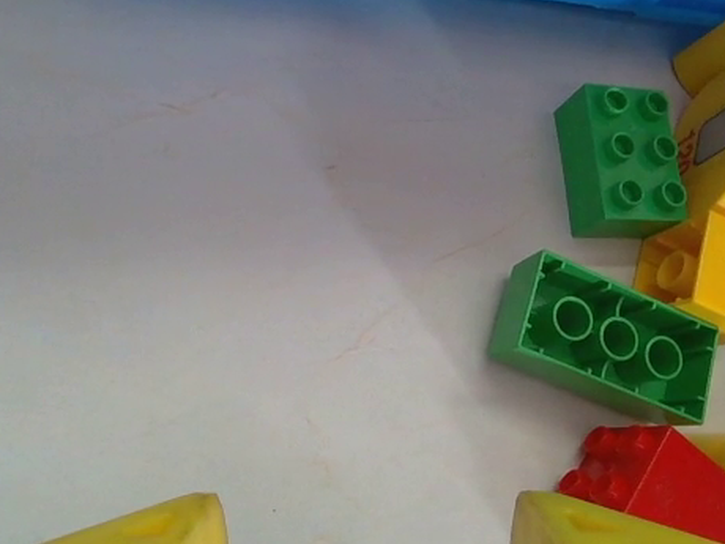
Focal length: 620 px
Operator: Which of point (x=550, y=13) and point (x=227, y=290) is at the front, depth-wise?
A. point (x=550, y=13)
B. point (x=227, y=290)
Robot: B.
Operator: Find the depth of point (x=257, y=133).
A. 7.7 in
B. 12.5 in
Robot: A.
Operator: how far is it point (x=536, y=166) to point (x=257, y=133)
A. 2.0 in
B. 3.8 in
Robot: B.
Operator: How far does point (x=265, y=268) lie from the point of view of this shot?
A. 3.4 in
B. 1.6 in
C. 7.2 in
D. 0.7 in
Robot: C.
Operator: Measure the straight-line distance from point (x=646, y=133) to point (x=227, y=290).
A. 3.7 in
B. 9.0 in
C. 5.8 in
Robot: C.
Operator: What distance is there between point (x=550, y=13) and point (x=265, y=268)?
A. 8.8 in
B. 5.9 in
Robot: B.
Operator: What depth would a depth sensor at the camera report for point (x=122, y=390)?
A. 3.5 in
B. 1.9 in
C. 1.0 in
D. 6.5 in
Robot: D.
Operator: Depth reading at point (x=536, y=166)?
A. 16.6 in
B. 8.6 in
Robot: B.
